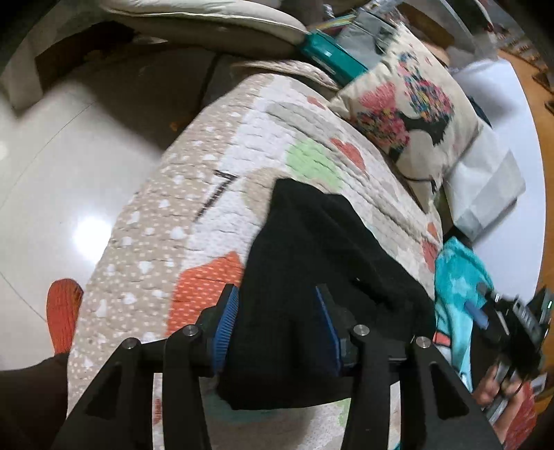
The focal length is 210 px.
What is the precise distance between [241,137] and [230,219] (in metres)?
0.11

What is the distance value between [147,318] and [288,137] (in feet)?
0.87

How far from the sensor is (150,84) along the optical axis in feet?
1.83

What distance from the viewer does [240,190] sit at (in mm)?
203

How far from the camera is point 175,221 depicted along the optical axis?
0.567ft

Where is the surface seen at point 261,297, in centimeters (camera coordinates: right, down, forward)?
(-1.2, 5.0, 16.1)

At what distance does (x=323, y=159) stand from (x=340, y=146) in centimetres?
7.3

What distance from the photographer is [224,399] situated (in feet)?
0.40

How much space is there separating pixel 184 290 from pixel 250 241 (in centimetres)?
7.1

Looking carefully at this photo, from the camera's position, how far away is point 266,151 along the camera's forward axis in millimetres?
238

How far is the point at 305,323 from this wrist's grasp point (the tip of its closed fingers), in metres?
0.06

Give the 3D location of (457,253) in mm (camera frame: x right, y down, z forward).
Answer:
(455, 52, 391)

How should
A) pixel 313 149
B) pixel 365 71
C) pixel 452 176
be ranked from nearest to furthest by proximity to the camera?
pixel 313 149 < pixel 365 71 < pixel 452 176

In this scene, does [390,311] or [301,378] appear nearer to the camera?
[301,378]

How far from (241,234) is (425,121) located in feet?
1.53

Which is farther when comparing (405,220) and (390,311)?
(405,220)

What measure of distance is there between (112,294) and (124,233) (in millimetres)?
60

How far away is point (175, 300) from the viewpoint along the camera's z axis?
14.2 cm

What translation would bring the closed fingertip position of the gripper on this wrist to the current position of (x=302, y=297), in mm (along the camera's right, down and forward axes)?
(22, 20, 44)

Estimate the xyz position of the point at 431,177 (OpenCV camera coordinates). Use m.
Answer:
(0.375, -0.136, 0.404)

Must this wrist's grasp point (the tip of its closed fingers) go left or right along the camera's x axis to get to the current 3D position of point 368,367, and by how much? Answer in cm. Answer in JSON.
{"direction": "right", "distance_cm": 3.1}

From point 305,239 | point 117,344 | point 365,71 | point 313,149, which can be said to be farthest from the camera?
point 365,71

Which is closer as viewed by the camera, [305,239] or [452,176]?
[305,239]

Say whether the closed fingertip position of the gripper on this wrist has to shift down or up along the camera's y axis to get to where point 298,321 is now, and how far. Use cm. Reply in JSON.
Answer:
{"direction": "down", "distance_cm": 3.7}

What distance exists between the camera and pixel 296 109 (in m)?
0.31

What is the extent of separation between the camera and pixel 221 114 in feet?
0.84

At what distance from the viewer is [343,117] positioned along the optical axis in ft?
1.30
